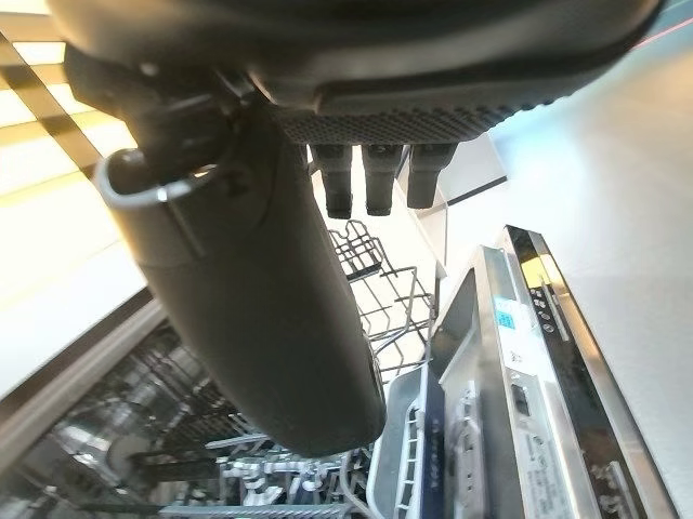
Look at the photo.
the surface at 219,383/the surface at 513,294 closer to camera: the surface at 219,383
depth reading for the surface at 271,356: 6.7 cm
the surface at 226,330 range from camera: 6.4 cm
range the surface at 219,383 to the surface at 226,330: 1.8 cm
distance camera to the surface at 250,329: 6.4 cm
